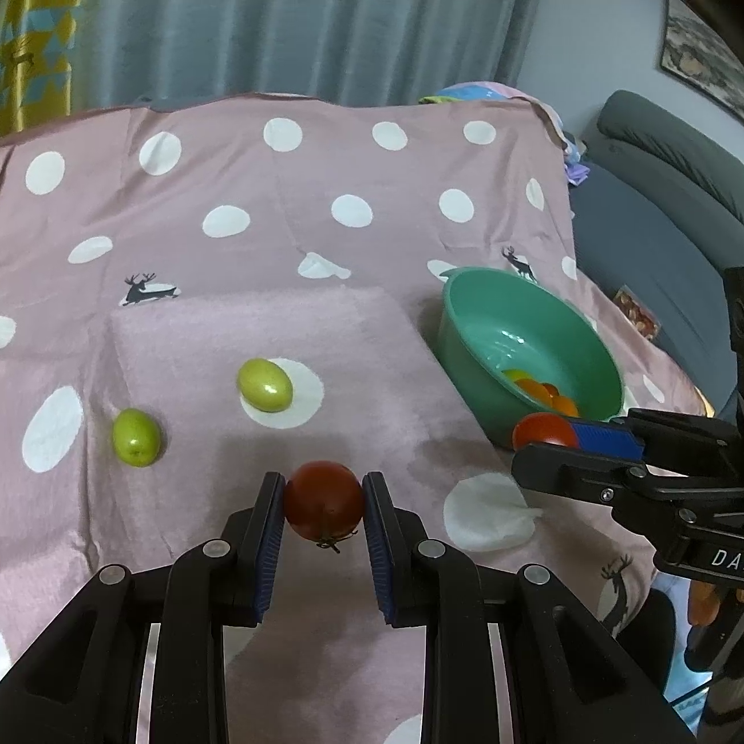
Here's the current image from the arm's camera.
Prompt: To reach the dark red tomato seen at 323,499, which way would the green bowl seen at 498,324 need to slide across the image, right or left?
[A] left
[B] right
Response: [A]

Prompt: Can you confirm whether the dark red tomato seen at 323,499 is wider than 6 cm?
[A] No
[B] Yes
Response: [A]

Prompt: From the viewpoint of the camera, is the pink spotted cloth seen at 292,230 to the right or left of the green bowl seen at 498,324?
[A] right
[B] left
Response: [B]

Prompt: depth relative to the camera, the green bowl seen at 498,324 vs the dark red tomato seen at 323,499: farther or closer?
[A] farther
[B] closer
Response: [A]

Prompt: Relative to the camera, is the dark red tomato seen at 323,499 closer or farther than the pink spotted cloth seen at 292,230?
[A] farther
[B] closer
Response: [B]

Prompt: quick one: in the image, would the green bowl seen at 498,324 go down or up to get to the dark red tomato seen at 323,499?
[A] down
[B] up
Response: [A]

